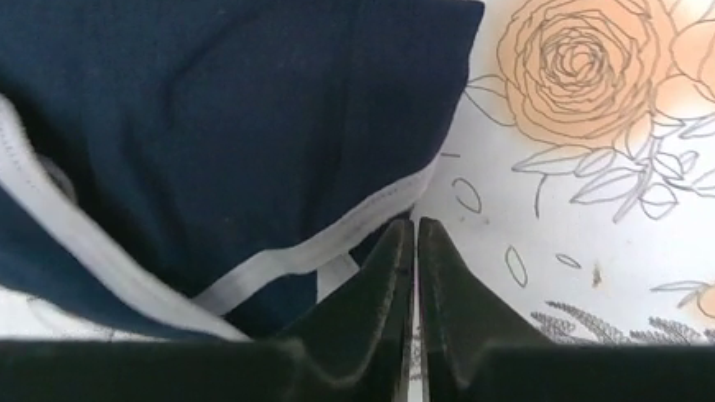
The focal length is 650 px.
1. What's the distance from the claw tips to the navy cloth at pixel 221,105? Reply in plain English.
The navy cloth at pixel 221,105 lies roughly 5.2cm from the fingertips.
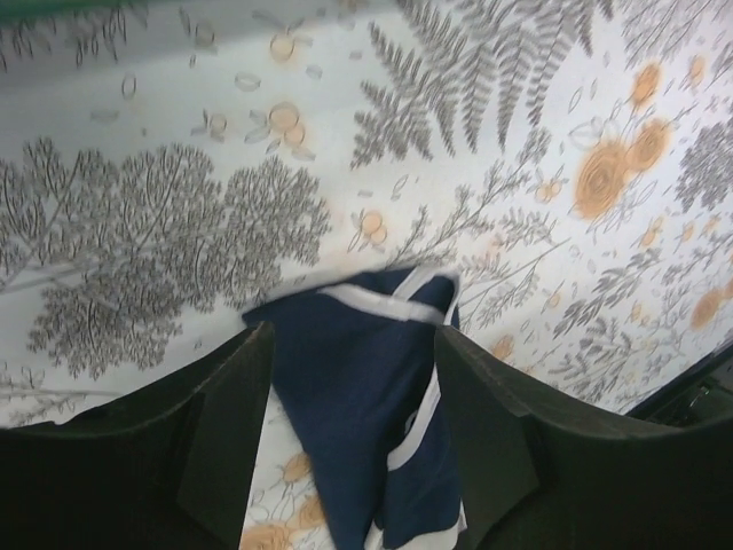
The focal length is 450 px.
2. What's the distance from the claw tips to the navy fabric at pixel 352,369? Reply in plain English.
The navy fabric at pixel 352,369 lies roughly 6.8cm from the fingertips.
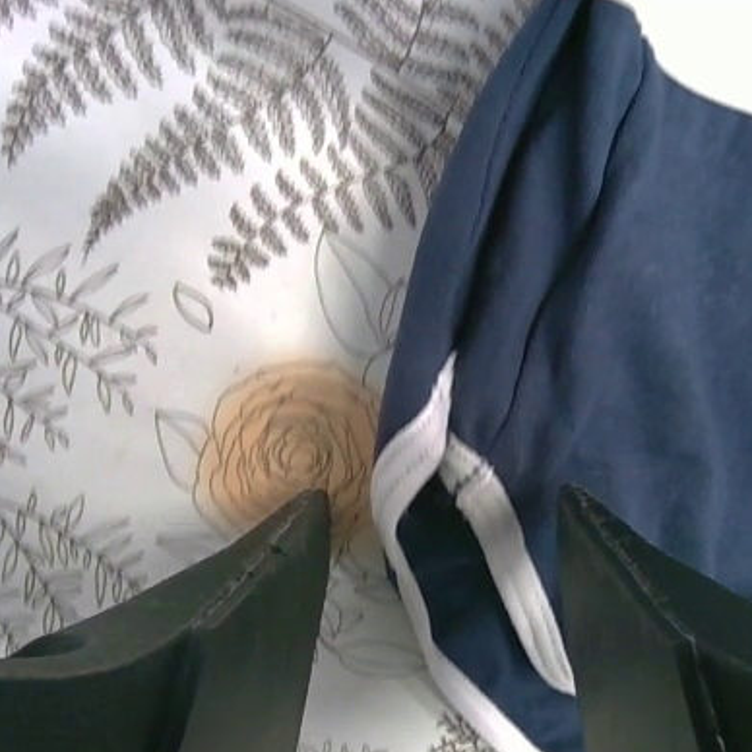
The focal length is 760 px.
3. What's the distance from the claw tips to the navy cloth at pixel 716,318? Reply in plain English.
The navy cloth at pixel 716,318 lies roughly 7.0cm from the fingertips.
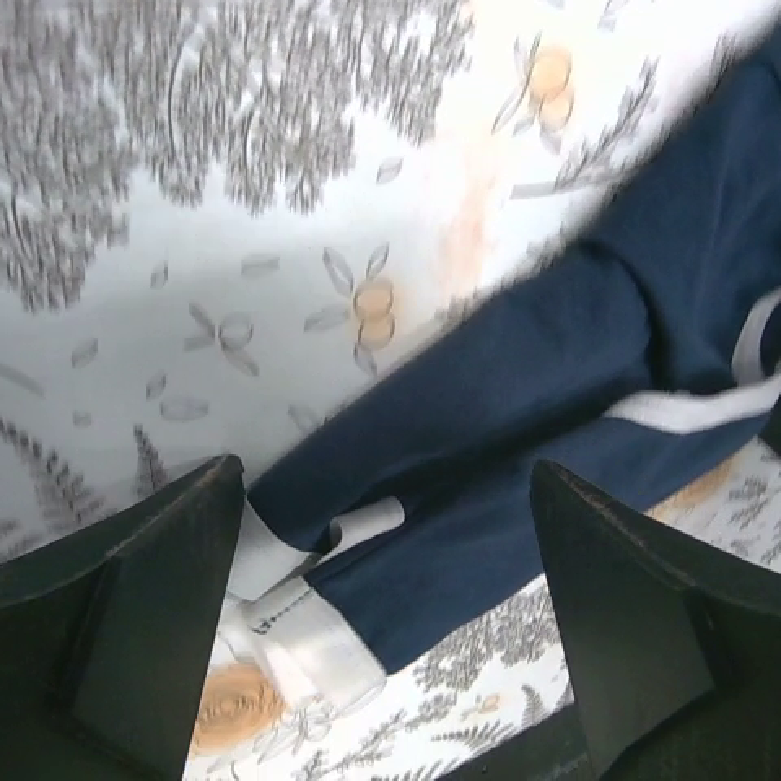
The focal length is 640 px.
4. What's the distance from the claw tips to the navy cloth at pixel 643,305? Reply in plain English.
The navy cloth at pixel 643,305 lies roughly 7.8cm from the fingertips.
